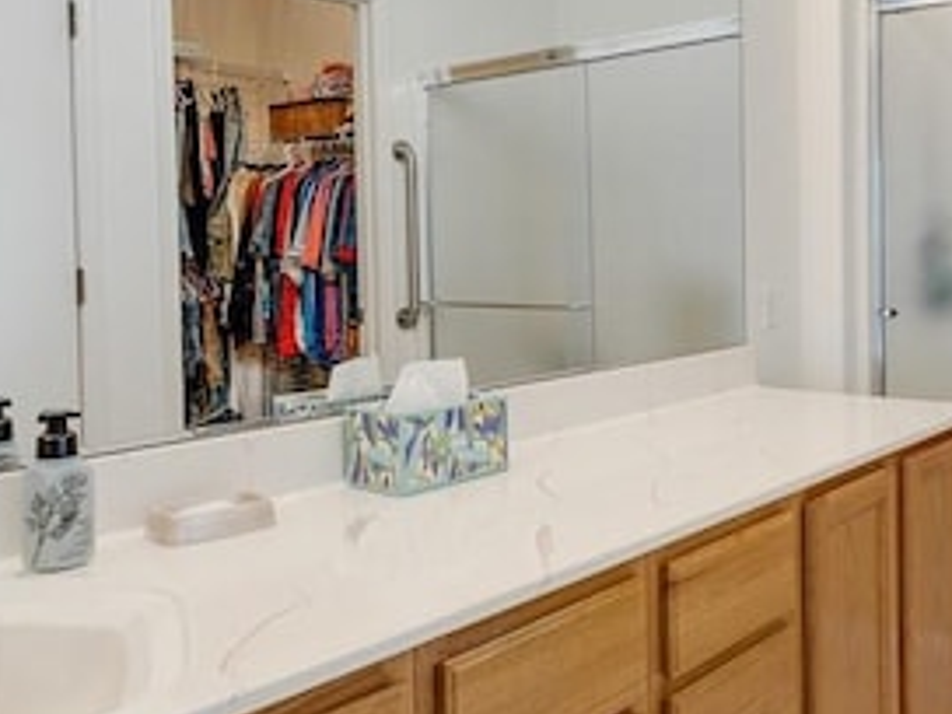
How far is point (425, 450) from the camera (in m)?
1.511
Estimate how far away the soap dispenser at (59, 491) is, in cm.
114.4
